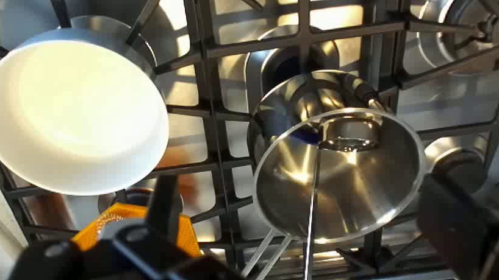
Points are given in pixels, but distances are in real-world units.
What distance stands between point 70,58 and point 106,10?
64 millimetres

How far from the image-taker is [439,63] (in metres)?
0.541

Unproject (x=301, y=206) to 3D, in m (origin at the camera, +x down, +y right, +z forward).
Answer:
(0.077, 0.060, 0.526)

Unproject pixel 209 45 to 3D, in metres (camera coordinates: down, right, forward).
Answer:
(-0.102, -0.043, 0.480)

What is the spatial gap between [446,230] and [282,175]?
39.5 centimetres

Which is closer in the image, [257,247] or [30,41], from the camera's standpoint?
[30,41]

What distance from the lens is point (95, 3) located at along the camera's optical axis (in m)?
0.455

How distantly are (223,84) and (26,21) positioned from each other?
225 mm

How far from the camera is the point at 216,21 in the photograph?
0.484 m

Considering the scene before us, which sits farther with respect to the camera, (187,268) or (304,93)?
(304,93)

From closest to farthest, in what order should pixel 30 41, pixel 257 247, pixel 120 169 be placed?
1. pixel 30 41
2. pixel 120 169
3. pixel 257 247

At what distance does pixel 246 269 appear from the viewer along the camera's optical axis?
0.654 metres

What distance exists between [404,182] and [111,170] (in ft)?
1.034

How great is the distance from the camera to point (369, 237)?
2.308 feet

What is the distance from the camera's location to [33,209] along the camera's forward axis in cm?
58.2

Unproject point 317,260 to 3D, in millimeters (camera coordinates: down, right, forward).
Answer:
(193, 107, 722)

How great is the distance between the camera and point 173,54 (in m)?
0.499

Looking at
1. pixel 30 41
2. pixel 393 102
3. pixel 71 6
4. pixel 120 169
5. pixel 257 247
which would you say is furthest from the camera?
pixel 257 247

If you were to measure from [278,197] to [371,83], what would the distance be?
17.5 centimetres

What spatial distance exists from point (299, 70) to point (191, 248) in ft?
0.961

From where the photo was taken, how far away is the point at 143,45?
18.77 inches

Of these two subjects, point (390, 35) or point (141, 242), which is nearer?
point (141, 242)

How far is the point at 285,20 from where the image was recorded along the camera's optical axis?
494mm
